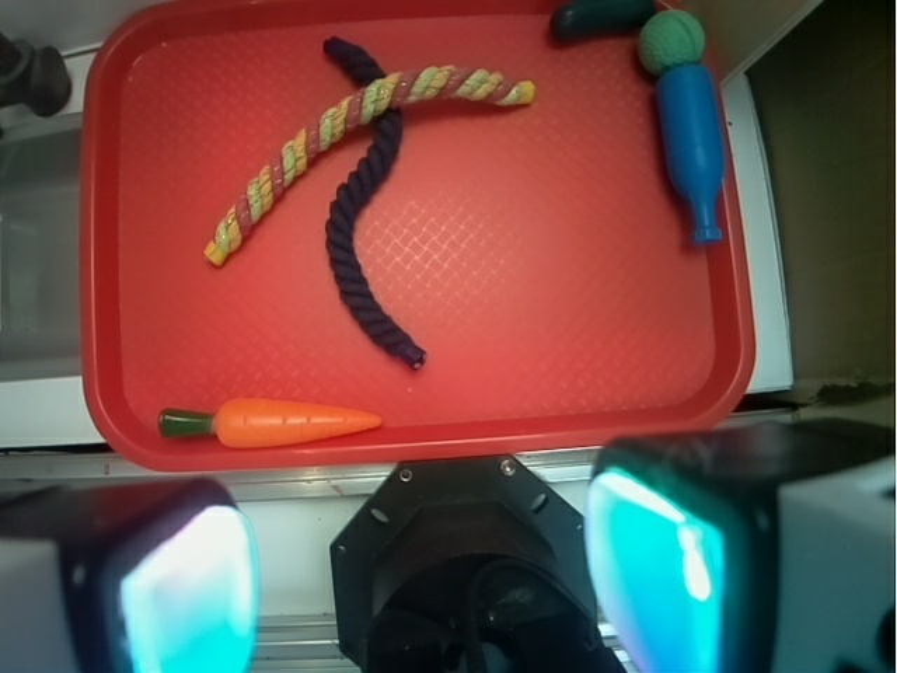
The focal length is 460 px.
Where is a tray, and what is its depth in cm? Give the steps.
Pixel: (561, 338)
Edge pixels: (81, 241), (737, 209)
Apparent size = √((737 - 81)² + (241 - 209)²) = 657 px
Actual size ≈ 41.7 cm
Depth = focal length · actual size / apparent size = 460 · 41.7 / 657 = 29.2 cm
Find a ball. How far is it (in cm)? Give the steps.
Pixel: (670, 39)
Edge pixels: (637, 50), (703, 28)
Apparent size = √((703 - 637)² + (50 - 28)²) = 70 px
Actual size ≈ 4.1 cm
Depth = focal length · actual size / apparent size = 460 · 4.1 / 70 = 26.9 cm
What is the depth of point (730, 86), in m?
0.305
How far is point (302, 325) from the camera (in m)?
0.294
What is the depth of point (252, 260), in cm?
29.5
